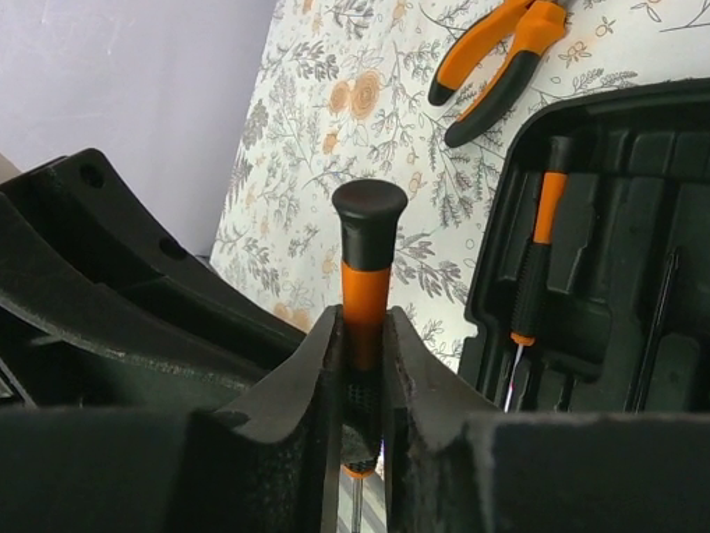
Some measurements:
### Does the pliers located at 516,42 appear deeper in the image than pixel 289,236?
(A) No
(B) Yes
(A)

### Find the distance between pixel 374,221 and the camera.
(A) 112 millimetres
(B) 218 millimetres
(A)

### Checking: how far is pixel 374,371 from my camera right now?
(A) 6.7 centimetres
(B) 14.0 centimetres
(B)

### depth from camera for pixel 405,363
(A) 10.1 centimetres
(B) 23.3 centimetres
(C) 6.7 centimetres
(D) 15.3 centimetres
(A)

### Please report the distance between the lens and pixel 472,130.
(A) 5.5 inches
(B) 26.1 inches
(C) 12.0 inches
(C)

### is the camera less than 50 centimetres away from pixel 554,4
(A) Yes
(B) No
(A)

